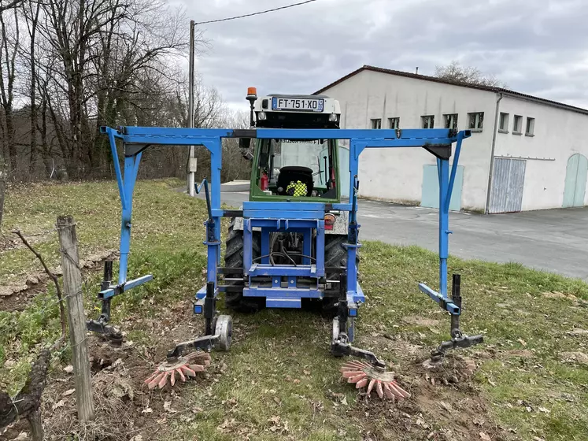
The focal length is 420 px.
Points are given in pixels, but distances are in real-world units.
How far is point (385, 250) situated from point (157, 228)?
591 centimetres

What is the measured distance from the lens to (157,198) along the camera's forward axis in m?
17.3

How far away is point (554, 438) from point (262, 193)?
13.0ft

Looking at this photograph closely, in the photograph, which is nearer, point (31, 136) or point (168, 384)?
point (168, 384)

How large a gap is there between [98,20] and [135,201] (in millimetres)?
14779

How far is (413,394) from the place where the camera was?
3613mm

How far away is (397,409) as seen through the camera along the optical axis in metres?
3.36

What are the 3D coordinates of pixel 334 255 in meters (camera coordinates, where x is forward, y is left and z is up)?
(4.96, -0.47, -0.41)

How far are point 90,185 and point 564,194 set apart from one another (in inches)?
1010

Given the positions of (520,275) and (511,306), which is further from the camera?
(520,275)

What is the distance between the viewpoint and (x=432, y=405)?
3.46 metres

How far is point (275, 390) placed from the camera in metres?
3.64

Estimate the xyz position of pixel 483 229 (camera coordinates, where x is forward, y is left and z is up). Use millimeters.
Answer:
(14492, -6510, -311)

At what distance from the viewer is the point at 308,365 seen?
4121 mm

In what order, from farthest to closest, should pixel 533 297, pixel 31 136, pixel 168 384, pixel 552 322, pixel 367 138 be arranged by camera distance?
pixel 31 136 → pixel 533 297 → pixel 552 322 → pixel 367 138 → pixel 168 384

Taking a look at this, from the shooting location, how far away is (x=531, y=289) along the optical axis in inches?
281

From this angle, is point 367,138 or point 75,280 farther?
point 367,138

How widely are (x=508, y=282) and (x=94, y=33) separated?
85.3 feet

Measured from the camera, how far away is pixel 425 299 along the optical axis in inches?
249

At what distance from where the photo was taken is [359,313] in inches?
222

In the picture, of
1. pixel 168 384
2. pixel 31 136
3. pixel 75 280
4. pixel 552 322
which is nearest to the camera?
pixel 75 280

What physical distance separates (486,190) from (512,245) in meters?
8.05

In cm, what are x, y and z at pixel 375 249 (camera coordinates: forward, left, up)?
(963, -185, -66)
